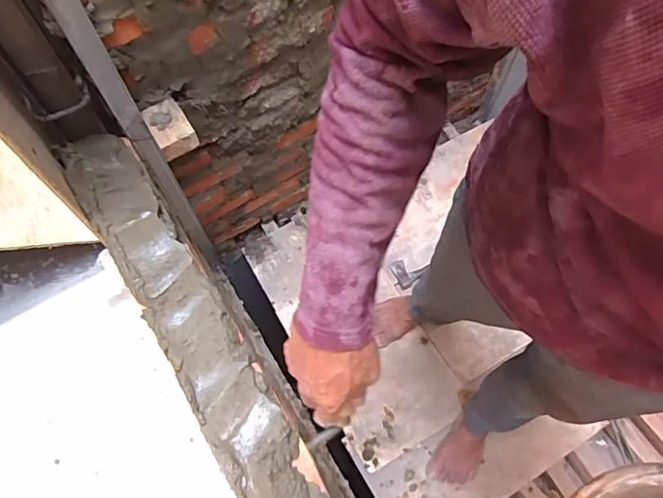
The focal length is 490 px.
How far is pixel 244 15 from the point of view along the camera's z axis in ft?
2.46

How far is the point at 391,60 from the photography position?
32.7 cm

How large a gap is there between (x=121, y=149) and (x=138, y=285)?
8.99 inches

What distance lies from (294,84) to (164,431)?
0.75 m

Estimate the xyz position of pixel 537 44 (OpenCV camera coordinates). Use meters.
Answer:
(0.082, -0.081, 0.196)

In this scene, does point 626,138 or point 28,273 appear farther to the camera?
point 28,273

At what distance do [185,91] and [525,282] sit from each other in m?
0.62

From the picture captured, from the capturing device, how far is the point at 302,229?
53.75 inches

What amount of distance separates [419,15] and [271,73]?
675mm

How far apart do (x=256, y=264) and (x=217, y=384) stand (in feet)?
2.33

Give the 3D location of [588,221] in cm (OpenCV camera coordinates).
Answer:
(15.1, -1.6, 28.8)

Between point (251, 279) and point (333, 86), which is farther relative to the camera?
point (251, 279)

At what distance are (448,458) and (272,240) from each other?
2.247ft

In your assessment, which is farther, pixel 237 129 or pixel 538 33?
pixel 237 129

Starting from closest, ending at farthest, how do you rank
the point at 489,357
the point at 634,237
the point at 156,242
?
the point at 634,237 < the point at 156,242 < the point at 489,357

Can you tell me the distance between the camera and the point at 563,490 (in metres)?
1.09

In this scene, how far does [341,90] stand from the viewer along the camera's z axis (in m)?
0.35

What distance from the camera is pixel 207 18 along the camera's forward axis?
2.350ft

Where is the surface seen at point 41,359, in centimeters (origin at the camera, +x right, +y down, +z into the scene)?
(-62.2, 23.8, 106.1)

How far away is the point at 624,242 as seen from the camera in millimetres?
268

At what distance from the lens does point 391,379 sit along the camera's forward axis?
1.19 m

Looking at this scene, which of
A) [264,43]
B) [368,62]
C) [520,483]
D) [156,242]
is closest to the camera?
[368,62]

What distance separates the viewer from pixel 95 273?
1192mm
